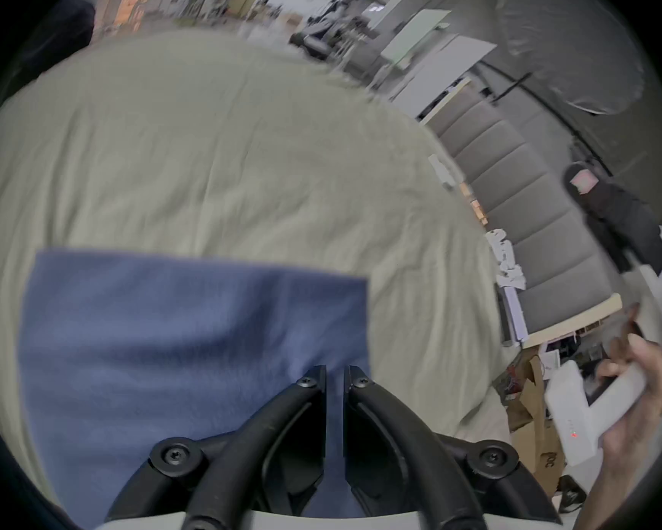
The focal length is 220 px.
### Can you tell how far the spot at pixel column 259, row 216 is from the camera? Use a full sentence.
The z-distance from the camera to the spot at pixel column 259, row 216 is 7.1 inches.

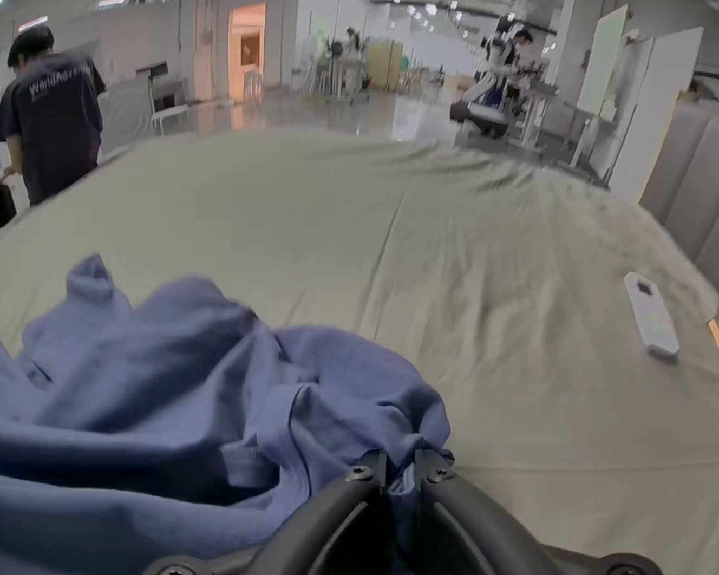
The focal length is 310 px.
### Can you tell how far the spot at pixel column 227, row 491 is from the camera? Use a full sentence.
The z-distance from the camera to the spot at pixel column 227, row 491 is 4.9 inches.

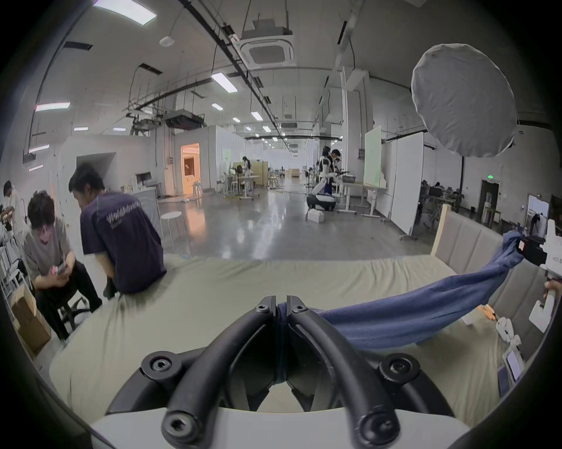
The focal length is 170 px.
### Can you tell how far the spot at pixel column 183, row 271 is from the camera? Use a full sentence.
The z-distance from the camera to the spot at pixel column 183, row 271 is 31.6 inches.

